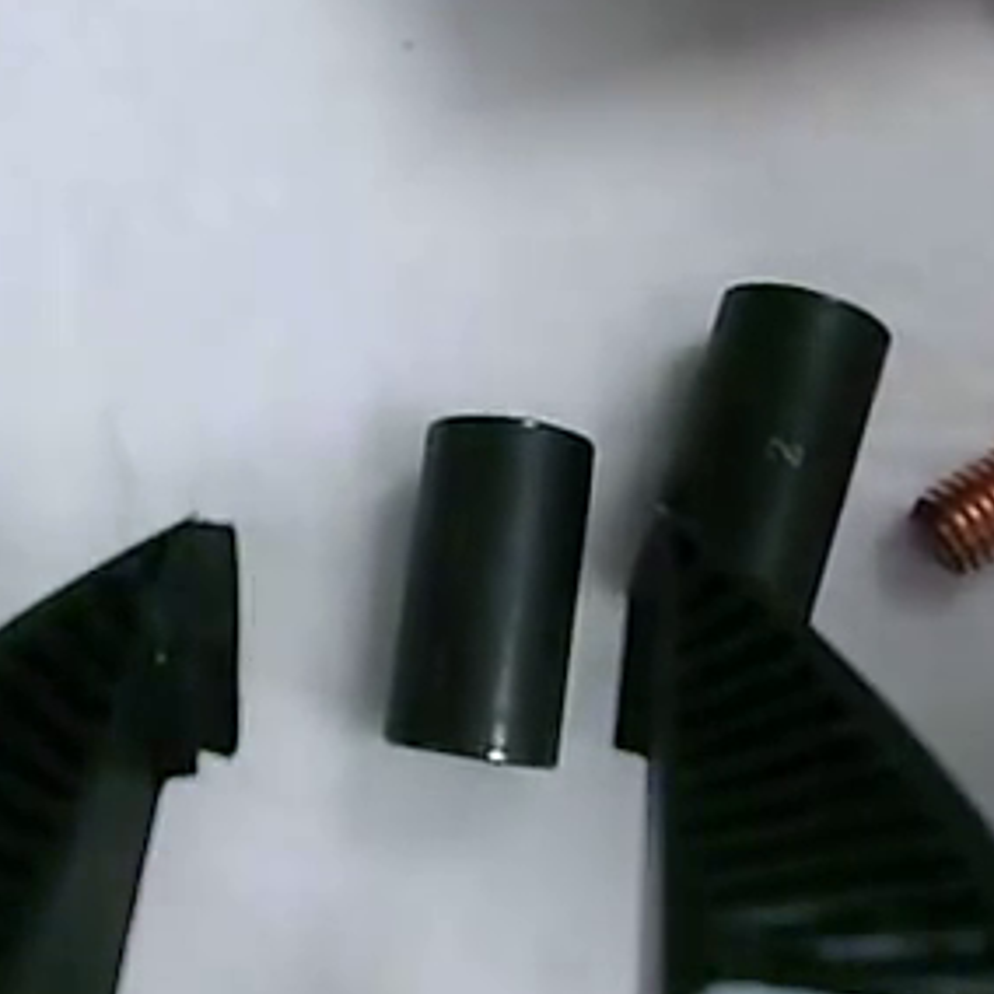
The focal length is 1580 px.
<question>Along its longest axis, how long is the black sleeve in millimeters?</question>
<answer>33 millimeters end to end.</answer>
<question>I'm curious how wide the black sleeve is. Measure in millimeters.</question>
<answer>Best guess: 17 millimeters.</answer>
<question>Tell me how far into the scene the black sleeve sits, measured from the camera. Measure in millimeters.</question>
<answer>Estimated at 156 millimeters.</answer>
